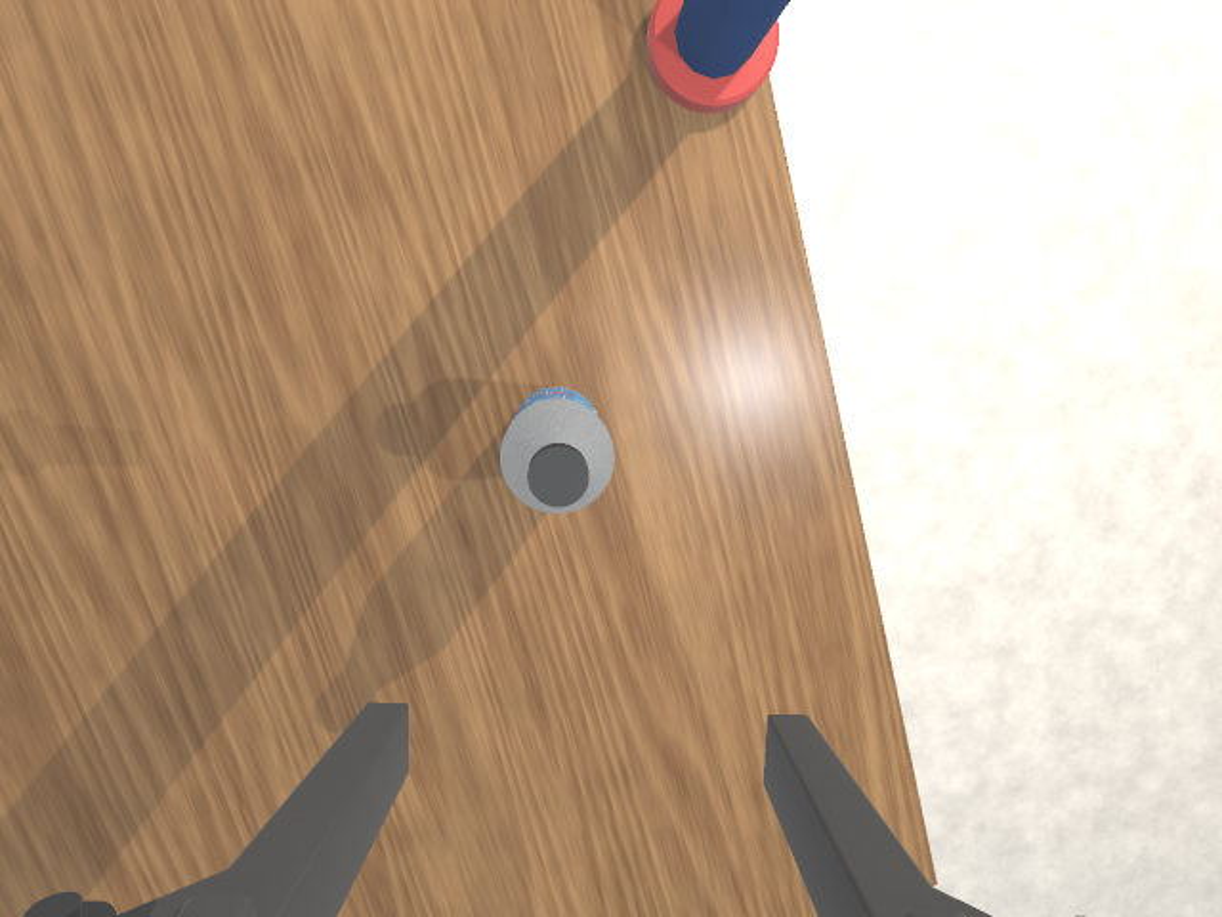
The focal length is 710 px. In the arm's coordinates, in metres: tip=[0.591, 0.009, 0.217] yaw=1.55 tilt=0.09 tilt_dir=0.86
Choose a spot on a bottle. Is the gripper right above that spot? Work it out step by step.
Bottle: pixel (556, 463)
Where the gripper would land: (565, 488)
Error right in the image ≈ -0.005 m
Error up in the image ≈ 0.012 m
Image right, in the arm's axes = (cos(yaw), sin(yaw)) = (cos(1.55), sin(1.55)) = (0.021, 1.000)
Image up, in the arm's axes = (-sin(yaw), cos(yaw)) = (-1.000, 0.021)
Move = error right × image right + error up × image up = -0.005 × (0.021, 1.000) + 0.012 × (-1.000, 0.021) = (-0.012, -0.005) m
New position = tip + move = (0.591, 0.009) + (-0.012, -0.005) = (0.579, 0.004) m
Length of the move = √((-0.012)² + (-0.005)²) = 0.013 m
Lined up (within 0.02 m)? 0.013 < 0.02, so yes
